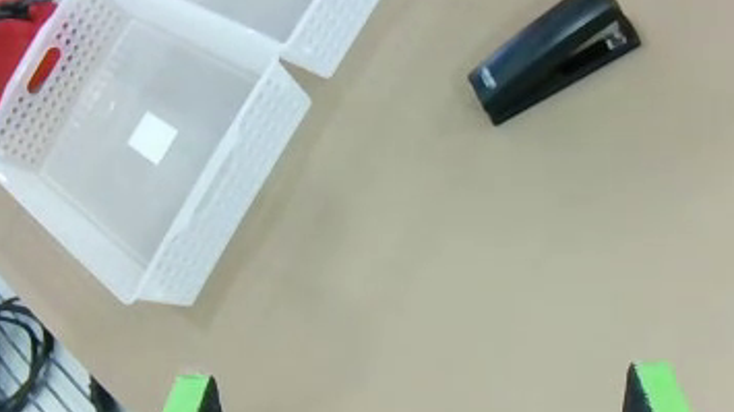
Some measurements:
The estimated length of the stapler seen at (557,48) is 11.1 cm.
